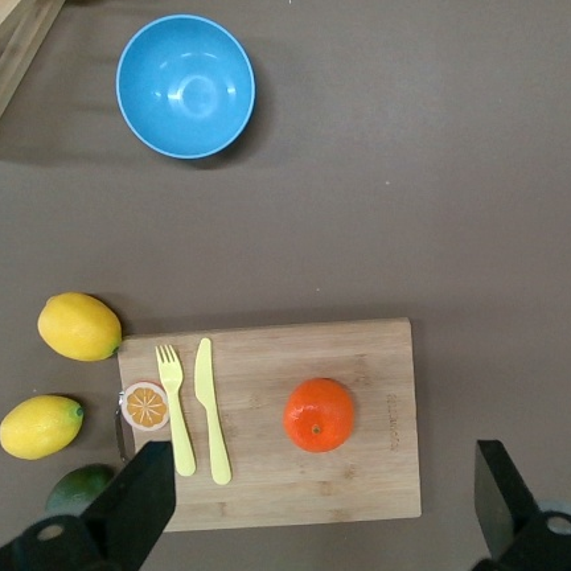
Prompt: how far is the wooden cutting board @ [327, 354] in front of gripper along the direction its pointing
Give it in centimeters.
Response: 39.9 centimeters.

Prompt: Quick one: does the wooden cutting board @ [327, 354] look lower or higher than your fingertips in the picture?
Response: Higher.

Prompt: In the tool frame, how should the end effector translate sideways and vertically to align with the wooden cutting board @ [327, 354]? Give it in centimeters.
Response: Left by 2.5 centimeters, down by 7.9 centimeters.

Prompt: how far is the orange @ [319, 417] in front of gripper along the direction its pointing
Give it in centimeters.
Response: 34.3 centimeters.

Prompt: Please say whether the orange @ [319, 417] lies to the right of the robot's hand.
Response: No.

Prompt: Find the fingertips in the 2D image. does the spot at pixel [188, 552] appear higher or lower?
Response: Lower.

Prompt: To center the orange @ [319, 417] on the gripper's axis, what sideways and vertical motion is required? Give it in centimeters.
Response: Left by 3.0 centimeters, down by 12.8 centimeters.

